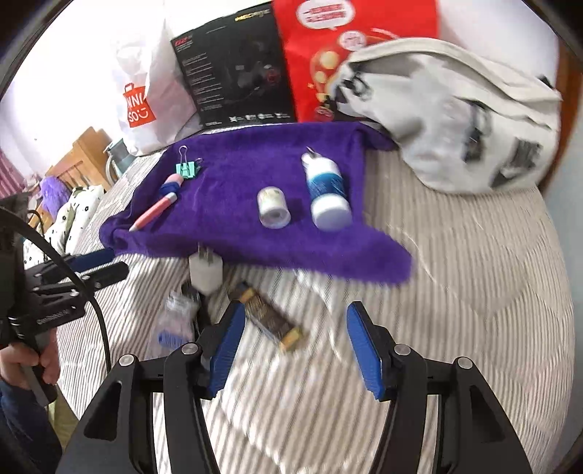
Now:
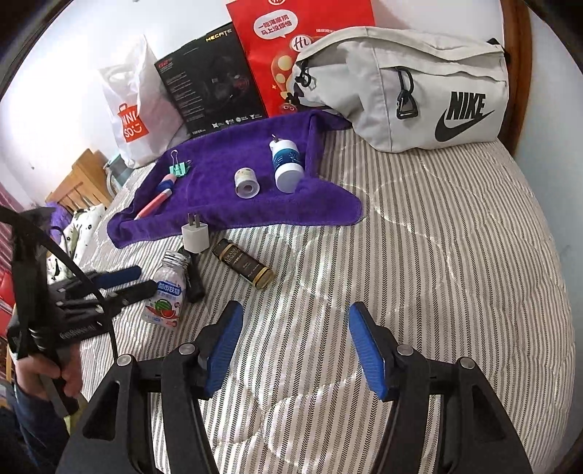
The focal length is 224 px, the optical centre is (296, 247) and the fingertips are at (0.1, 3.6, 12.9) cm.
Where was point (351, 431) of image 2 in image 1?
out of view
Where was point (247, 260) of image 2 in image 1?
[273, 318]
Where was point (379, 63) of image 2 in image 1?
[456, 90]
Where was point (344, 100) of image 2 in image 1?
[402, 121]
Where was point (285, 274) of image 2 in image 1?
[318, 340]
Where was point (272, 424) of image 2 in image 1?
out of view
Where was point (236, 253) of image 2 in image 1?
[259, 305]
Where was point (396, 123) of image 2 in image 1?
[458, 163]
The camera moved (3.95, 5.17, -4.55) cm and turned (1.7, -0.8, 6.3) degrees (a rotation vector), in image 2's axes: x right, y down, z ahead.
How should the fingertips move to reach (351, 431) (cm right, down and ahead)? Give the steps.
In image 1: out of view, so can't triangulate
Depth: about 12.4 cm
Right of the camera: about 4.2 cm
Down from the camera: about 14.0 cm
From the fingertips = (right, down, depth) - fingertips = (4.2, 14.0, 12.4) - (0.1, 3.6, 12.9) = (4.1, 10.4, -0.5) cm
Between the fingers? no
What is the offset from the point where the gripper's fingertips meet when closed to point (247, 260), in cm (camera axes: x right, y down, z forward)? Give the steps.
In image 1: (273, 318)
Lens distortion: small
Corrected for the turn = (273, 318) rotated by (-1.7, 0.8, -6.3) degrees = (284, 327)
Disparity in y = 327 - 260 = 67 px
Pixels from centre = 327 - 247 = 80 px
Depth = (focal length * move down - pixels from centre * move ahead) / disparity = (224 * 5.17 - 80 * (-4.55)) / 67 = (1158.08 - (-364)) / 67 = 1522.08 / 67 = 22.7 cm
Right of the camera = (x - centre x) * depth / focal length = (247 - 296) * 22.7 / 224 = -5.0 cm
Down from the camera = (y - centre y) * depth / focal length = (260 - 247) * 22.7 / 224 = 1.3 cm
From the fingertips = (right, down, depth) - fingertips = (-5.0, 1.3, 22.7) - (0.1, 3.6, 12.9) = (-5.1, -2.3, 9.8) cm
Between the fingers? no
